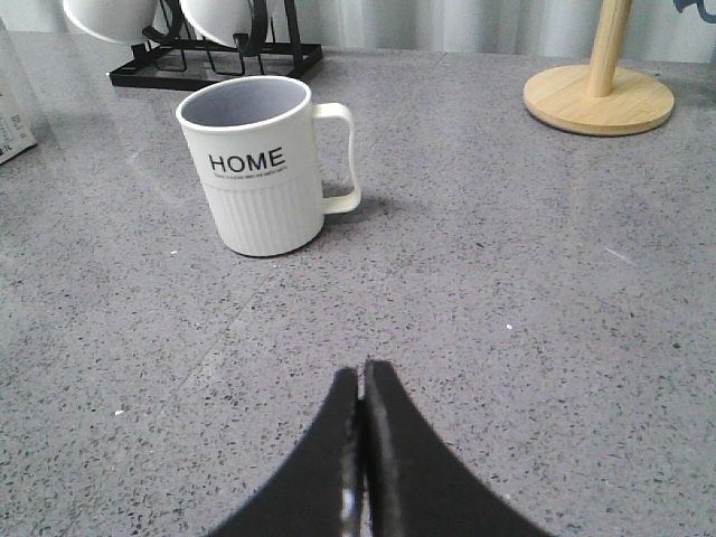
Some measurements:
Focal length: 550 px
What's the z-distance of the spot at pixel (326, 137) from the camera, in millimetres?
499
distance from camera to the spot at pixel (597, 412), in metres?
0.249
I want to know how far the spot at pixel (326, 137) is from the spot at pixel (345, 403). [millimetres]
426
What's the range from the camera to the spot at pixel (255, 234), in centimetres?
34.3
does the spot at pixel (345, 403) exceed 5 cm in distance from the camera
Yep
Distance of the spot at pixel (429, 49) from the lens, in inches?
26.6
